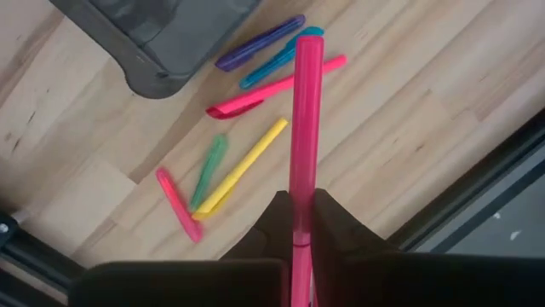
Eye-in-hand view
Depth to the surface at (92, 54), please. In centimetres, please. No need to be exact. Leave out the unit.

24

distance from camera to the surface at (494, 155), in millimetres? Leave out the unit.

301

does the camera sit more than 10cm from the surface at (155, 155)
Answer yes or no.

yes

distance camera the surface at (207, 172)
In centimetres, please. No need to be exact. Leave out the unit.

28

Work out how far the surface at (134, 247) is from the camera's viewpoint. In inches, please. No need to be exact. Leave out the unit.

12

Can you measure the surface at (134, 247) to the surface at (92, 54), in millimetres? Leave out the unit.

203

